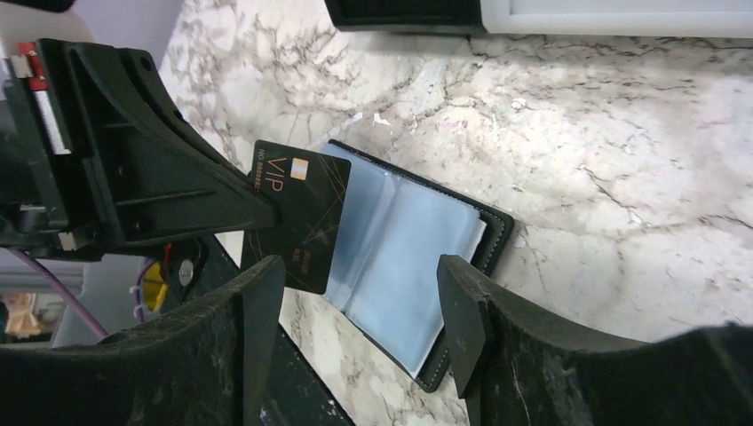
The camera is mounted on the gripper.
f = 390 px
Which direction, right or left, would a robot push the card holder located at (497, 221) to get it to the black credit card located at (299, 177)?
left
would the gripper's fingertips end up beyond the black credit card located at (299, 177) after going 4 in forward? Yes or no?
yes
